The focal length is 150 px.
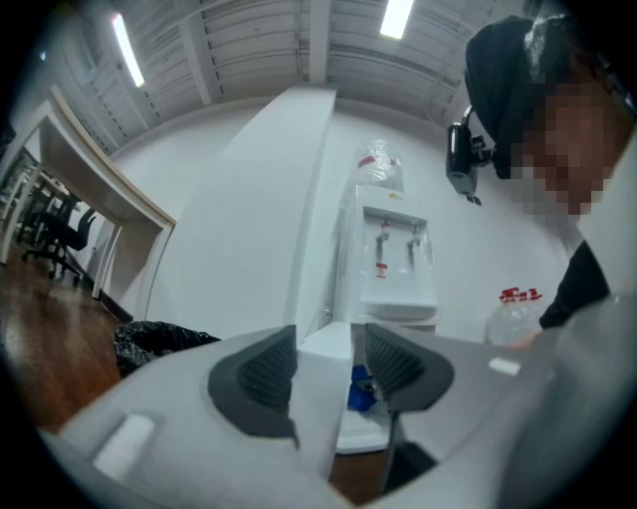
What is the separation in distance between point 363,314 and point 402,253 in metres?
0.24

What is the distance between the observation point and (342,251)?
56.2cm

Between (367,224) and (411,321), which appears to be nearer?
(411,321)

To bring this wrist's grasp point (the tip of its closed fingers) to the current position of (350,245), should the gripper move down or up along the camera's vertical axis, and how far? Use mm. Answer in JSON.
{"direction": "up", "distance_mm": 78}

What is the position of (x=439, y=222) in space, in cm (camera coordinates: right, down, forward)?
(75.7, -20.6, 83.5)

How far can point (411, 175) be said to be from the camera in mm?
969

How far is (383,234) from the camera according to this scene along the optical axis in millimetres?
415

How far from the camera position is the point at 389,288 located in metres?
0.40

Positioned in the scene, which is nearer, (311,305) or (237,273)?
(237,273)

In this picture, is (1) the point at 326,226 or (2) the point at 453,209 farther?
(2) the point at 453,209

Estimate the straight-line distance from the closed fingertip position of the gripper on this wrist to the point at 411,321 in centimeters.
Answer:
34.6

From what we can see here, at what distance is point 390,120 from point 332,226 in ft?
5.61

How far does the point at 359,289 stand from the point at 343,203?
20.45 inches

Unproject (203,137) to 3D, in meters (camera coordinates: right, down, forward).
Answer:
(-1.232, -1.191, 1.061)

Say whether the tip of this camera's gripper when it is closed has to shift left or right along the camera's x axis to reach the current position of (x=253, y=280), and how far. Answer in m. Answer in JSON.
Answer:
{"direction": "left", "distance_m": 0.209}

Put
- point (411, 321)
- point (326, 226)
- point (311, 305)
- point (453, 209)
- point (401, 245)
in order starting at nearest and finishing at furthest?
point (411, 321)
point (401, 245)
point (311, 305)
point (326, 226)
point (453, 209)

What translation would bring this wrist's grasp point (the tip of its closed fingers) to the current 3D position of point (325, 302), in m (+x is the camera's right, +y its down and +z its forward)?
(0.001, 0.157, 0.512)

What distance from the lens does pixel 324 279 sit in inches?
25.85

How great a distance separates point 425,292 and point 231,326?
22.34 inches

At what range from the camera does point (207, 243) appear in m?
0.43

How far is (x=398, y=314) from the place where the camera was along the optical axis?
0.34m

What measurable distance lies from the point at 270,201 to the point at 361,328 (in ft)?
1.64

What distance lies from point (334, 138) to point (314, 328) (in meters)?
1.35

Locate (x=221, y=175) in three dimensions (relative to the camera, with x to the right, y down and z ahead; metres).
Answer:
(-0.453, -0.347, 0.546)

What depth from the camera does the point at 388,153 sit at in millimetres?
640

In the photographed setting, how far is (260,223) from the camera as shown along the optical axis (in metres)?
0.47

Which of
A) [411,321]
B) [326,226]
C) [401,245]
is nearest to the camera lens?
[411,321]
